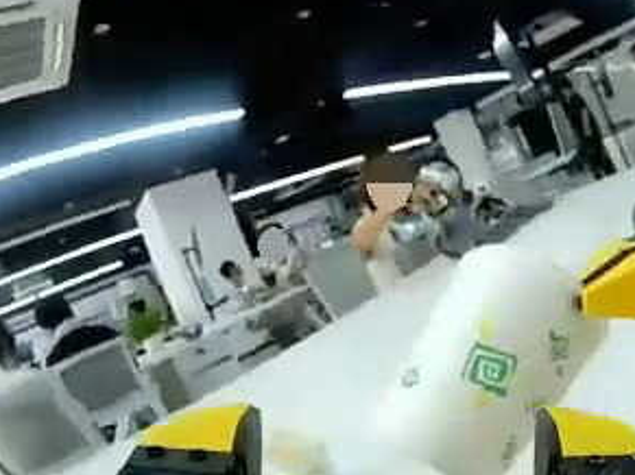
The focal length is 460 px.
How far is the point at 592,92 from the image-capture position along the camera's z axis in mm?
3979

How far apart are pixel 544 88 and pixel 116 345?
2.23 metres

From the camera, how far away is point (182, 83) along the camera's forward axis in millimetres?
3394

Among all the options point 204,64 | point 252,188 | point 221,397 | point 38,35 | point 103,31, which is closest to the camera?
point 221,397

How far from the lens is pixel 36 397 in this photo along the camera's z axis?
1.09 meters

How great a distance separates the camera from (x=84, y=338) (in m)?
2.00

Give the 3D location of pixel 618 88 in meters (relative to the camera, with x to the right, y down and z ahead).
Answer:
(3.123, -1.570, 3.925)

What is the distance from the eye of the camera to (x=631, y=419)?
0.28 m

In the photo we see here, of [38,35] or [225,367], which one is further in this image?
[225,367]

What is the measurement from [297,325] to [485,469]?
3282 millimetres

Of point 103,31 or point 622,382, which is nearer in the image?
point 622,382

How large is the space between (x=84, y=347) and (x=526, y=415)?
7.387 feet

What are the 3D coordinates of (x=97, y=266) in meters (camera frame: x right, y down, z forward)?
(-2.925, 0.420, 5.607)

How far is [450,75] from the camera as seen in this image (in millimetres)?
4943

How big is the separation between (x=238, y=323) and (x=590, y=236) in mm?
2498

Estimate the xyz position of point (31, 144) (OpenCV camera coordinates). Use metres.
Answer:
(-2.348, -0.672, 3.167)

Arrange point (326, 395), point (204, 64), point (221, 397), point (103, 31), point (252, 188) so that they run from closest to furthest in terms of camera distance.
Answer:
point (326, 395)
point (221, 397)
point (103, 31)
point (204, 64)
point (252, 188)

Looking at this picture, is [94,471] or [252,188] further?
[252,188]

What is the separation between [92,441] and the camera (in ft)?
3.85

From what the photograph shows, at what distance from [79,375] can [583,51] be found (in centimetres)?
563.8

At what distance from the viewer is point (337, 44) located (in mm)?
3694

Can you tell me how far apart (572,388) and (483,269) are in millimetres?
313

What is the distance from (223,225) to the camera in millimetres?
5355
